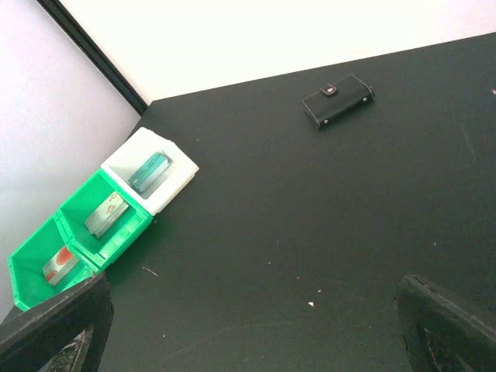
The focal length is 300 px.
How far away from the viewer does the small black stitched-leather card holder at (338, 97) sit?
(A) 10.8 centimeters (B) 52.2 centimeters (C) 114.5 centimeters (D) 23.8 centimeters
B
